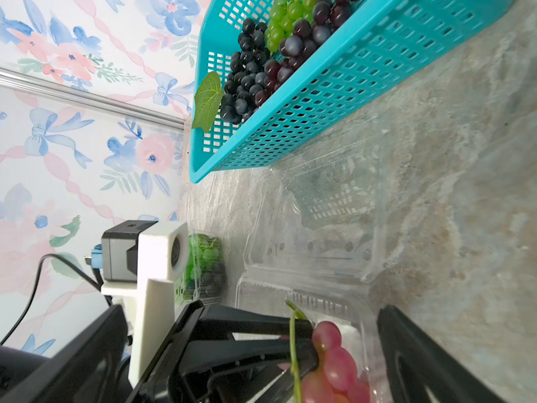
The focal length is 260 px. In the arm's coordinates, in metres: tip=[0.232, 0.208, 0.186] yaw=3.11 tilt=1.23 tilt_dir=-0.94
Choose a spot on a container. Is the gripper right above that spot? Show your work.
Container: at (314, 252)
Spot straight below the gripper: (487, 304)
Gap right in the picture ≈ -0.168 m
Gap up in the picture ≈ 0.045 m
Picture right, in the arm's axes = (cos(yaw), sin(yaw)) = (cos(3.11), sin(3.11)) = (-1.000, 0.032)
Picture up, in the arm's axes = (-sin(yaw), cos(yaw)) = (-0.032, -1.000)
Move = gap right · picture right + gap up · picture up = -0.168 · (-1.000, 0.032) + 0.045 · (-0.032, -1.000) = (0.167, -0.050) m
New position = tip + move = (0.232, 0.208) + (0.167, -0.050) = (0.399, 0.158) m
Length of the move = √(0.167² + (-0.050)²) = 0.174 m
Lined up (within 0.02 m)? 0.174 ≥ 0.02, so no
